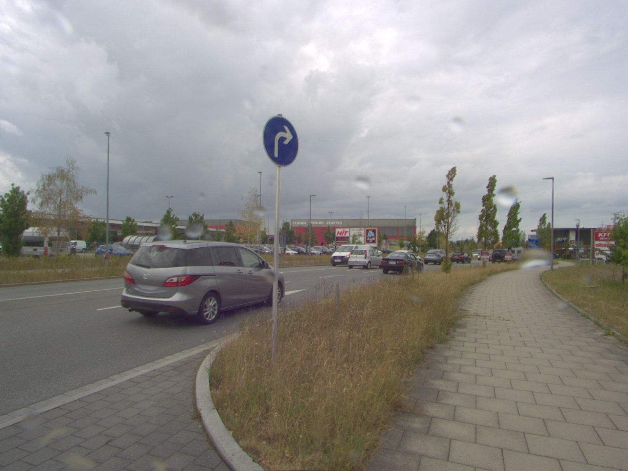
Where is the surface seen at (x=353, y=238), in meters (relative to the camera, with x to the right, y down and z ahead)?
(5.28, 0.41, 52.91)

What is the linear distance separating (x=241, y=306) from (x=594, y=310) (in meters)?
8.40

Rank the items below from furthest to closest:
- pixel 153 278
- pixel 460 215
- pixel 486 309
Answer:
1. pixel 460 215
2. pixel 486 309
3. pixel 153 278

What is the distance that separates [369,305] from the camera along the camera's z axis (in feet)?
31.2

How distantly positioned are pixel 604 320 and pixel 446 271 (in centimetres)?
1233

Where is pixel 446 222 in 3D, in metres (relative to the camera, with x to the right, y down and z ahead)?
(7.07, -0.67, 20.92)

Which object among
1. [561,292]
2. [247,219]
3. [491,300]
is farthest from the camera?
[247,219]

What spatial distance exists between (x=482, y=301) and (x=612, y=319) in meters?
3.30

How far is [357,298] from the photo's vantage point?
9.53 m

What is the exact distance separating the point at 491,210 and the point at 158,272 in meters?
29.2

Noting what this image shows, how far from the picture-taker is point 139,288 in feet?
22.4

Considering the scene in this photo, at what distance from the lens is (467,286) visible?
1538 centimetres

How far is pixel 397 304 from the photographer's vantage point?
890 centimetres

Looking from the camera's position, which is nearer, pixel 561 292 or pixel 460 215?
pixel 561 292

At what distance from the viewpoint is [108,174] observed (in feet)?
104

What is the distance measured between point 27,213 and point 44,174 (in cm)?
253

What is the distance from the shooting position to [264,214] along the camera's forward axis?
38202 mm

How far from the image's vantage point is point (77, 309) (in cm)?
841

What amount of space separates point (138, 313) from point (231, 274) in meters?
1.94

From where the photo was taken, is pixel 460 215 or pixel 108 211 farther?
pixel 108 211

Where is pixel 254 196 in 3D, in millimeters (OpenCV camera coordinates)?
(-6035, -3830, 38857)

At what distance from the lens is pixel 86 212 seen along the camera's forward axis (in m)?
23.3

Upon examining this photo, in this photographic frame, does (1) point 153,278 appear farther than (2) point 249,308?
No
